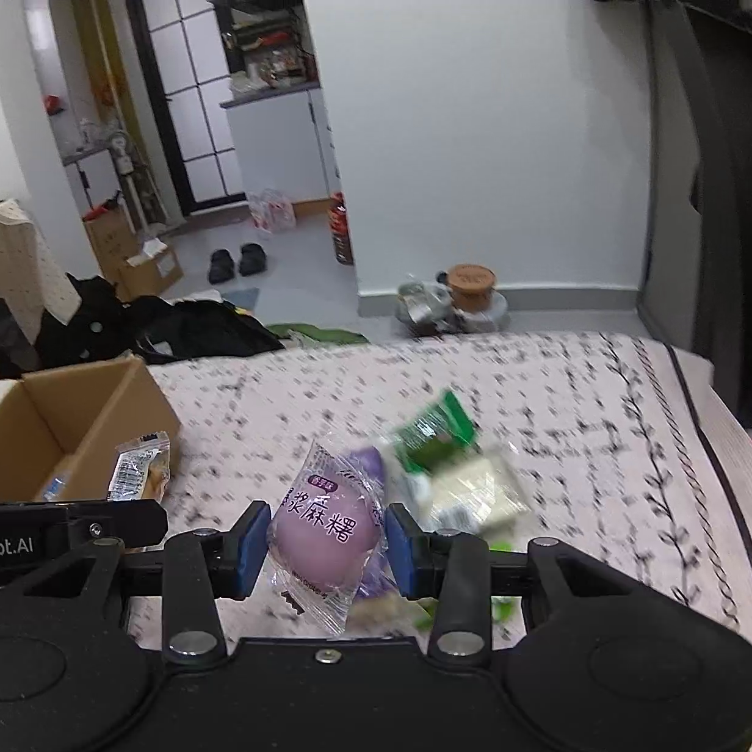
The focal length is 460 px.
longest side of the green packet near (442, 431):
0.054 m.
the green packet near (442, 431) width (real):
0.036 m.
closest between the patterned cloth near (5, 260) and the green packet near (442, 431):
The green packet.
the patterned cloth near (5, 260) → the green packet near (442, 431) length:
1.314 m.
